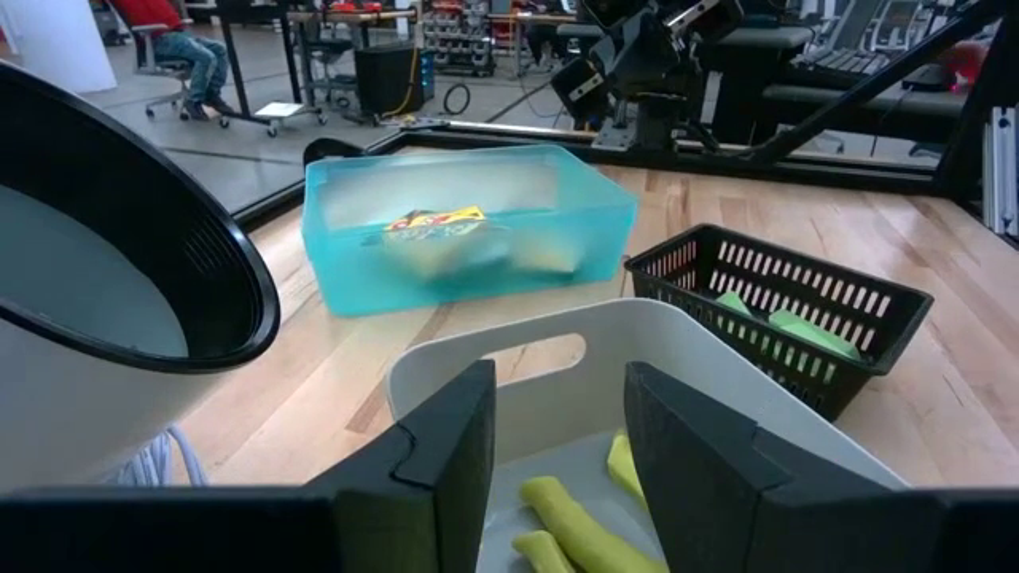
I'd like the distance from the camera to the box at pixel (546, 241). A rough figure will do.
=> 44 centimeters.
How long is the box at pixel (546, 241) from one end to the other? A rough figure will do.
=> 27 centimeters.
